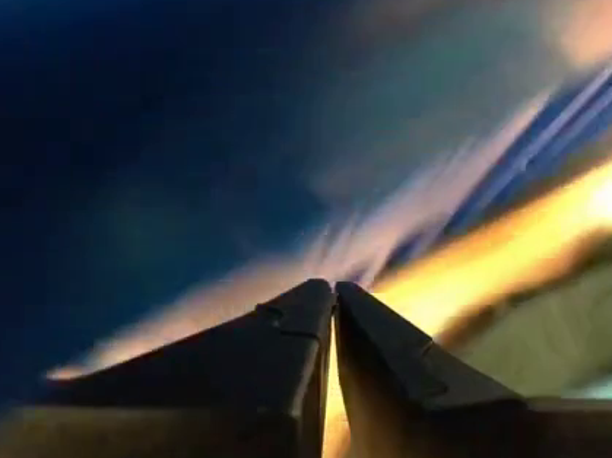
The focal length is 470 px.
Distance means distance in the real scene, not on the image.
The distance of pixel (63, 263) from pixel (444, 286) is about 189 mm.
The distance of pixel (460, 251) from pixel (95, 245) is about 187 mm.
The distance of pixel (611, 301) from pixel (598, 239) is about 36 mm.
Of pixel (460, 251) and pixel (63, 263), the one with the larger depth is pixel (460, 251).
Pixel (95, 245) appears at a camera distance of 215 mm.
The camera sees pixel (598, 239) at a depth of 274 mm.
Pixel (611, 301) is at a depth of 259 mm.
